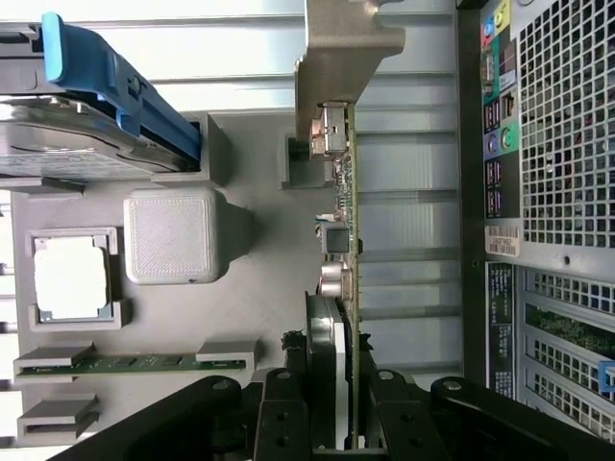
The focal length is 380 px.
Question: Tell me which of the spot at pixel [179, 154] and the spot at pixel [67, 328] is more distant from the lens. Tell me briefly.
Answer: The spot at pixel [67, 328], I'd say.

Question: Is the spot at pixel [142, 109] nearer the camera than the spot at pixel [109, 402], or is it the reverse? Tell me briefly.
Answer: Should be the spot at pixel [142, 109].

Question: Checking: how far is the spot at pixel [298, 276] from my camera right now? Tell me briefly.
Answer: The spot at pixel [298, 276] sits about 25.4 centimeters away.

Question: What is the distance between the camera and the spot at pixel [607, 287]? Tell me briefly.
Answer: 15.4 centimeters.

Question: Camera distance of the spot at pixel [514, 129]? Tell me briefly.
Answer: About 20.7 centimeters from the camera.

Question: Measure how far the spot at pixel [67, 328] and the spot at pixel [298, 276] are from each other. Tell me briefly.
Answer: Around 15.2 centimeters.

